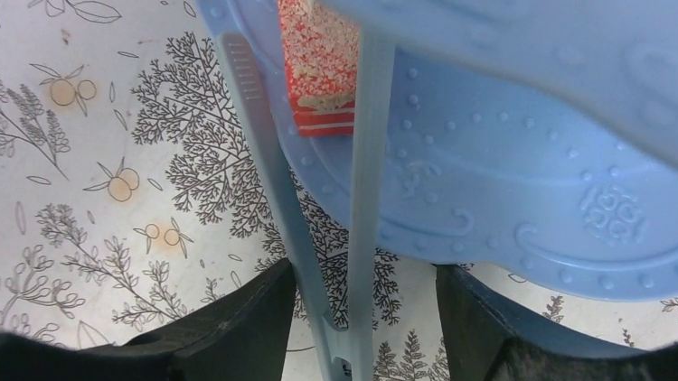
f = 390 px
How far must the fingertips go to be at the red-and-white pastry seen at (320,72)? Use cm. Just the number.
=> 7.5
